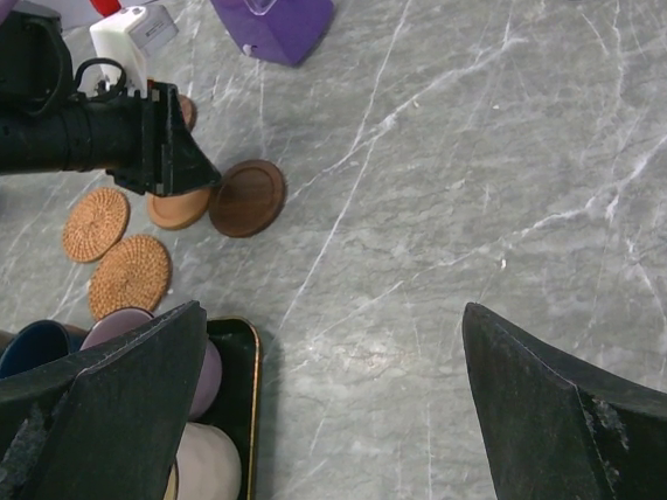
Question: Compute the depth of the spot at pixel (273, 9) in camera coordinates. (Unit: centimetres) Roughly is fine. Just the number.
Answer: 48

Question: What's the depth to the spot at pixel (257, 206) (centimetres)? Roughly is fine. Just the number.
Answer: 47

Question: How far is the spot at pixel (532, 96) from me, looking through this camera (centimetres)? Roughly is fine. Just the number.
Answer: 41

Question: Distance of the spot at pixel (625, 217) from the lens (centimetres)? Roughly is fine. Just the number.
Answer: 34

